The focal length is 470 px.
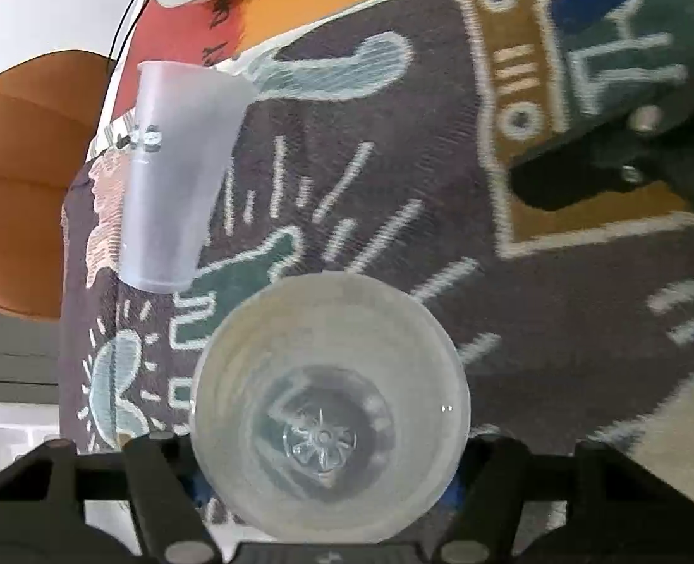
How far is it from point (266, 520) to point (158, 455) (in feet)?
0.114

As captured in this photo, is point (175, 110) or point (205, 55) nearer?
point (175, 110)

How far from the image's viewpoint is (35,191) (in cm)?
63.7

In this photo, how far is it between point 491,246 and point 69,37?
3.787 feet

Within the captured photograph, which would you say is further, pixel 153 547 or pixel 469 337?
pixel 469 337

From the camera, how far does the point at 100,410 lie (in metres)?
0.370

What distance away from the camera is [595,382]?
0.180 meters

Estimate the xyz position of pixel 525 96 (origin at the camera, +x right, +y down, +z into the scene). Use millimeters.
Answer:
(89, -93, 210)

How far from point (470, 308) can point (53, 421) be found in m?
1.679

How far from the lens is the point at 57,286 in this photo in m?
0.586

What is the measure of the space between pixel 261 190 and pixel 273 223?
0.093ft

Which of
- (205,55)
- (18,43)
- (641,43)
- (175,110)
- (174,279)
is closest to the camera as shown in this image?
(641,43)

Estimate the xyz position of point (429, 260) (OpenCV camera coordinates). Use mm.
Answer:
(41, -11, 233)

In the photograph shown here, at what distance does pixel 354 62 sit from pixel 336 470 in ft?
0.776

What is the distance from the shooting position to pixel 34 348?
1.388 meters

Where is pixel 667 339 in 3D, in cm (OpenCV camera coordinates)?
(13.7, 2.3, 16.5)

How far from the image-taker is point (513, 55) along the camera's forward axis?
22.3 cm

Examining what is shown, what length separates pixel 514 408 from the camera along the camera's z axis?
0.199m

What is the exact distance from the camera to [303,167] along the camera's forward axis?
0.941ft

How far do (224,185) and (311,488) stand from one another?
0.262 metres

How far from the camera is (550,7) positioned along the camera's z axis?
0.516ft

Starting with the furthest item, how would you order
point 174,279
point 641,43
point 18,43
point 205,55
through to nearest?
point 18,43, point 205,55, point 174,279, point 641,43

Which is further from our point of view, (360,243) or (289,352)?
(360,243)
